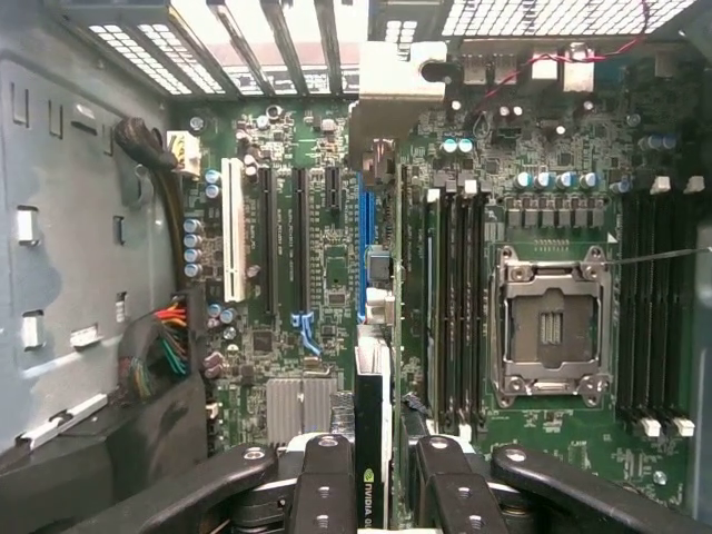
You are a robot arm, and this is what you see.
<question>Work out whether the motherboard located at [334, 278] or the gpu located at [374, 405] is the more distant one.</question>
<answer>The motherboard</answer>
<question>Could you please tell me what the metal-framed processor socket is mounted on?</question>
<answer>The green motherboard</answer>
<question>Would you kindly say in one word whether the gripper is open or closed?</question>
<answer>Closed</answer>
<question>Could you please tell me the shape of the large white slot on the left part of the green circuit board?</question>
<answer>Long, narrow rectangle</answer>
